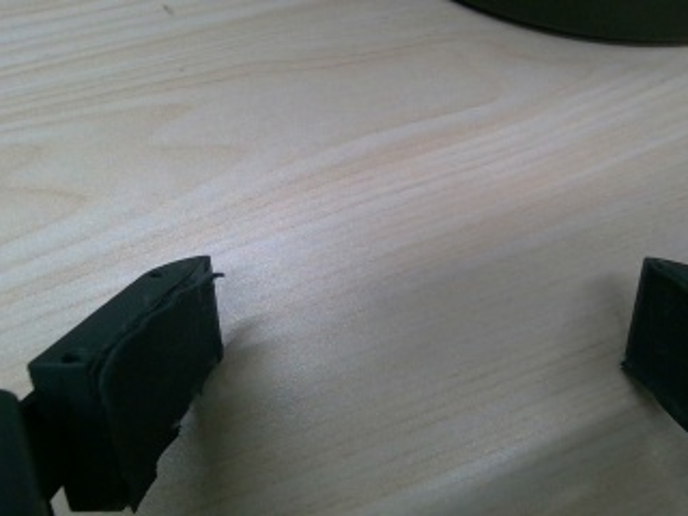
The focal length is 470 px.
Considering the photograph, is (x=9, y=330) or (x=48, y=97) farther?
(x=48, y=97)

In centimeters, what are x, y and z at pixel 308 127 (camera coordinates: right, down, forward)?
(-1.0, -3.7, 13.3)

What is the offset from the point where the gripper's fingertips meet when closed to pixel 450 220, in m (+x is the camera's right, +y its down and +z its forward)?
(0.007, -0.017, 0.004)

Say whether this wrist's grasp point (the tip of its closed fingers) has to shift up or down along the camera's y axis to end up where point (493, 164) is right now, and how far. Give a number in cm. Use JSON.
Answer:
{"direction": "up", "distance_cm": 3.3}

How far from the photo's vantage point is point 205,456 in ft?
0.314

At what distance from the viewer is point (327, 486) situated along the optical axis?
0.091m

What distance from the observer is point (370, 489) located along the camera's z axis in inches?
3.55

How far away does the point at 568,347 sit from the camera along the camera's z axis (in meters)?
0.099

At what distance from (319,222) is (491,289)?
0.148ft

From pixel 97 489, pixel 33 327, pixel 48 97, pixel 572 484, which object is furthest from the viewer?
pixel 48 97

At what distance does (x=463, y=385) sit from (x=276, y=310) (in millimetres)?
45

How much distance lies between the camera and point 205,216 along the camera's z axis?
0.122 m

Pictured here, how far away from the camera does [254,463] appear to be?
0.094m

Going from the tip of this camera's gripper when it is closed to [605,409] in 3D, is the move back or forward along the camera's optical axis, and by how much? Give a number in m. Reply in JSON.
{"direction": "back", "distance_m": 0.019}

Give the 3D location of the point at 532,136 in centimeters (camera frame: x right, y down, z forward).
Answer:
(5.3, -3.4, 12.6)

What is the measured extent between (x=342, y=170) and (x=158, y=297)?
0.064 meters

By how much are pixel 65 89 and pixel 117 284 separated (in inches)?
2.80

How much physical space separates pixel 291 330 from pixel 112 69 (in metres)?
0.104

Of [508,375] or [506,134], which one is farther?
[506,134]

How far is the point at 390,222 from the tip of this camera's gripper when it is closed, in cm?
1.9

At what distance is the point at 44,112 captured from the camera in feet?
0.466

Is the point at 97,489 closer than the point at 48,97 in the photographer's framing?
Yes

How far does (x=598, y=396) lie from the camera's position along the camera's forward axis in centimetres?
9.4

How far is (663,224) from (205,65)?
0.138 meters

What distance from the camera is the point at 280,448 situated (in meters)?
0.095

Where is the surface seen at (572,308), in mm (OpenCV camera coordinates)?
(53, 12, 103)

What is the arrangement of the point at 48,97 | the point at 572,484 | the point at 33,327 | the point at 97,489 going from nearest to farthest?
the point at 97,489 → the point at 572,484 → the point at 33,327 → the point at 48,97
